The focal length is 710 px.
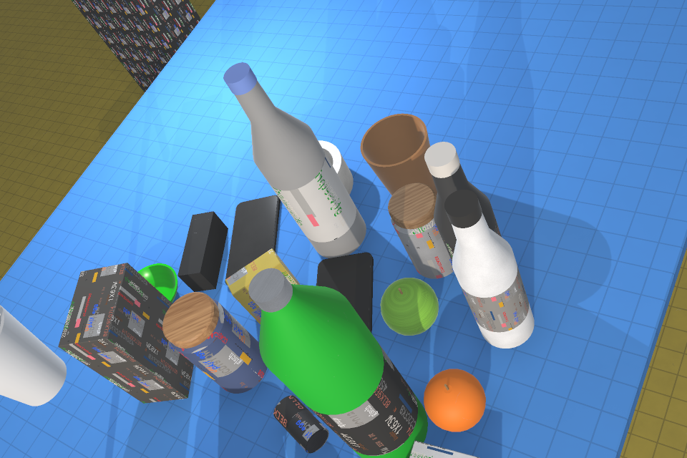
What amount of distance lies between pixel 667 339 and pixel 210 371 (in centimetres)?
119.9

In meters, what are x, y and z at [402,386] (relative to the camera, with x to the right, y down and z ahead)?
(0.058, 0.154, 0.687)

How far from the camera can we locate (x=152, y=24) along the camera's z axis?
2075mm

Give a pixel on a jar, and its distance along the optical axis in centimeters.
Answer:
[420, 230], 77.5 centimeters

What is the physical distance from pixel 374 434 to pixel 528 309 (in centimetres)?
21.3

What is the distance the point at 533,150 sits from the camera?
916 millimetres

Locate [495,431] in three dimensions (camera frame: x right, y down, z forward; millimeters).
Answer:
(157, 208, 727)

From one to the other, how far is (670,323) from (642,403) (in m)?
0.207

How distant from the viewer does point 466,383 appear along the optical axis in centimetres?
71.0

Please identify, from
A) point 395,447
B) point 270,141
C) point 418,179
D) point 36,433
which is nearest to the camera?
point 395,447

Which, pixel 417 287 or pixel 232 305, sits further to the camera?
pixel 232 305

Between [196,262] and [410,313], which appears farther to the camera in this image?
[196,262]

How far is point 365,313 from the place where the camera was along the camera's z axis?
85.5 cm

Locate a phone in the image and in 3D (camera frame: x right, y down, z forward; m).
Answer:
[253,232], at (-0.127, 0.005, 0.999)

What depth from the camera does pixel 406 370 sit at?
2.632 ft

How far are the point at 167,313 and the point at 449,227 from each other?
32.9cm

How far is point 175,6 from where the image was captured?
84.01 inches

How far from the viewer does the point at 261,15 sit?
132.3 cm

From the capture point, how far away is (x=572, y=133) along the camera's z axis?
910mm
